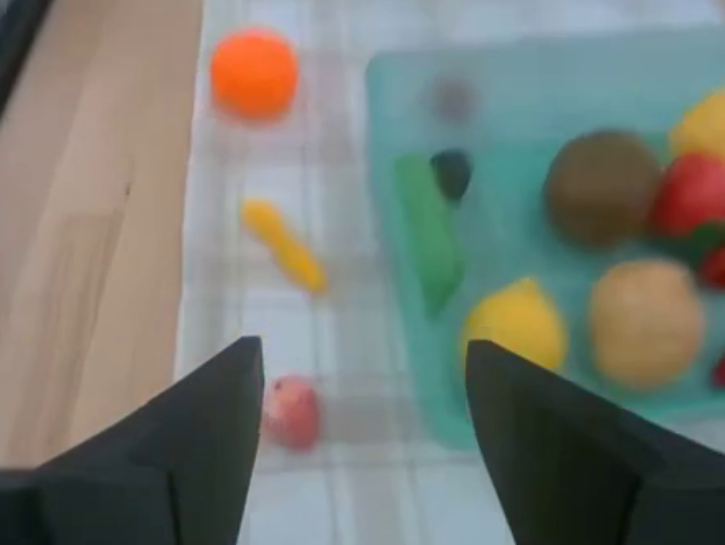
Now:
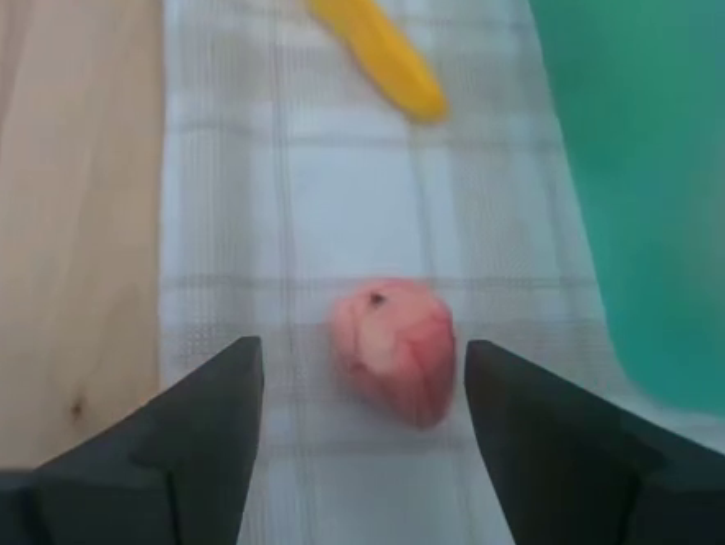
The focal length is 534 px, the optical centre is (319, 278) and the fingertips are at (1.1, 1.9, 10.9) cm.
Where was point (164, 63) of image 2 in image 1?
[182, 269]
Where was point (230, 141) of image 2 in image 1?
[213, 308]
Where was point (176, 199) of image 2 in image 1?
[184, 339]
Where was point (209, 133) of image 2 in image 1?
[202, 305]
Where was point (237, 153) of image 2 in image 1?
[217, 314]
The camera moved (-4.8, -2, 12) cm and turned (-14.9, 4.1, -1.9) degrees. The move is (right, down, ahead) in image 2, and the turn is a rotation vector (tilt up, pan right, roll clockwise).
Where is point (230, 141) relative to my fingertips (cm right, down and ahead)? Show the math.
Same point in image 1: (213, 308)
Lens distortion: small
Corrected for the turn = (213, 308) rotated by (14.9, -4.1, 1.9) degrees = (171, 162)
Disparity in x = 171 - 230 = -59 px
Pixels from centre = 171 - 319 = -148 px
Depth = (focal length * move right - pixels from centre * move ahead) / disparity = (534 * (-4.8) - (-148) * 12) / (-59) = (-2563.2 - (-1776)) / (-59) = -787.2 / (-59) = 13.3 cm
Right of the camera = (x - centre x) * depth / focal length = (230 - 319) * 13.3 / 534 = -2.2 cm
Down from the camera = (y - centre y) * depth / focal length = (141 - 278) * 13.3 / 534 = -3.4 cm
Offset = (right, down, depth) - fingertips = (-2.2, -3.4, 13.3) - (1.1, 1.9, 10.9) = (-3.3, -5.3, 2.4) cm
Would the fingertips close on that exact spot? no
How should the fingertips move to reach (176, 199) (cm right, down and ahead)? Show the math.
Same point in image 1: (184, 339)
Lens distortion: small
Corrected for the turn = (184, 339) rotated by (14.9, -4.1, 1.9) degrees = (142, 194)
Disparity in x = 142 - 176 = -34 px
Pixels from centre = 142 - 319 = -177 px
Depth = (focal length * move right - pixels from centre * move ahead) / disparity = (534 * (-4.8) - (-177) * 12) / (-34) = (-2563.2 - (-2124)) / (-34) = -439.2 / (-34) = 12.9 cm
Right of the camera = (x - centre x) * depth / focal length = (176 - 319) * 12.9 / 534 = -3.5 cm
Down from the camera = (y - centre y) * depth / focal length = (199 - 278) * 12.9 / 534 = -1.9 cm
Offset = (right, down, depth) - fingertips = (-3.5, -1.9, 12.9) - (1.1, 1.9, 10.9) = (-4.6, -3.8, 2.0) cm
Would the fingertips close on that exact spot? no
